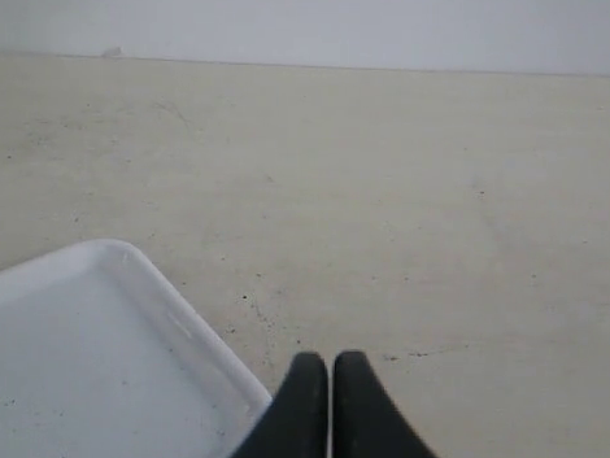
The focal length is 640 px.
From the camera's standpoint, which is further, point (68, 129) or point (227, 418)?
point (68, 129)

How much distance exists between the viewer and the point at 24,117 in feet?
1.828

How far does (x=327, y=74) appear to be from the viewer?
64.9cm

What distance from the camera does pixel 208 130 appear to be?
54.9 cm

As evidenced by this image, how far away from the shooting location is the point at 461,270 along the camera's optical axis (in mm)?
408

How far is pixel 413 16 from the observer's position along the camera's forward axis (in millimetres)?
625

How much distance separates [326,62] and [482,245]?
1.014ft

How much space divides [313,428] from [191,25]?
0.602m

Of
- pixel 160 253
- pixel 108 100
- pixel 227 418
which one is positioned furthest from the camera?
pixel 108 100

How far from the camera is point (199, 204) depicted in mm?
462

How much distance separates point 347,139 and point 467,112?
0.129 metres

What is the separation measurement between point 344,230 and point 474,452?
0.593 feet

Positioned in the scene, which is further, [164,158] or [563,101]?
[563,101]

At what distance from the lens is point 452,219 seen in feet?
1.483

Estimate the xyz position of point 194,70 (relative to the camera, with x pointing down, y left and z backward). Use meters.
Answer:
(-0.158, 0.110, -0.645)

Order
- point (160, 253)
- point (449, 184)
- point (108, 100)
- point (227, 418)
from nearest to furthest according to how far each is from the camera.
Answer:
point (227, 418)
point (160, 253)
point (449, 184)
point (108, 100)

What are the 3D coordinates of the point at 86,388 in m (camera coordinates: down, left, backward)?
(0.080, 0.110, -0.331)

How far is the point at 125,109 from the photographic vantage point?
0.575 m

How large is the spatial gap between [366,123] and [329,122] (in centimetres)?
3.3

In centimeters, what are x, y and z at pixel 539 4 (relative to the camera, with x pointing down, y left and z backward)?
(-21.9, -22.9, -61.6)

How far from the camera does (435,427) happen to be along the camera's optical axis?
0.313m

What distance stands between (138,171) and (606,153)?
0.385 metres

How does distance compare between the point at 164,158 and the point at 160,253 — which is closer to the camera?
the point at 160,253
